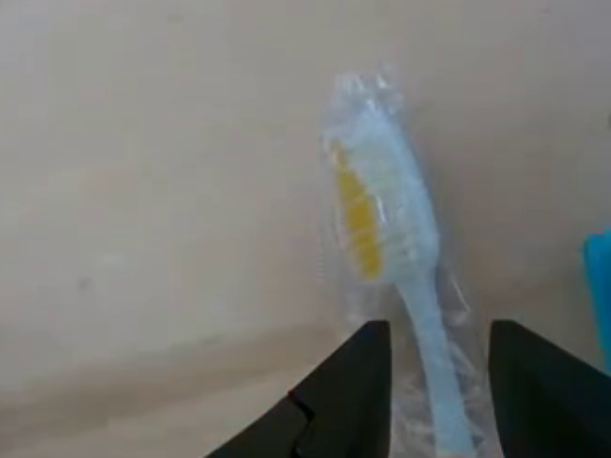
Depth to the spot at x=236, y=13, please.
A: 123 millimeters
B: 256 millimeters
A: 123 millimeters
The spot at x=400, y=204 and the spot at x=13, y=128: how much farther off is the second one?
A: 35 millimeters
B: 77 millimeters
A: 35 millimeters
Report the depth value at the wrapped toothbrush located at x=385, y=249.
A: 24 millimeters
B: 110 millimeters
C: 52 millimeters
B: 110 millimeters
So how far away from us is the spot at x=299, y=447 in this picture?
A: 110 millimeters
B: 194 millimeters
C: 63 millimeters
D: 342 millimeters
C: 63 millimeters
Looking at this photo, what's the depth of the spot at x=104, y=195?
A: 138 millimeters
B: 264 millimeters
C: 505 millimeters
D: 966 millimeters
A: 138 millimeters
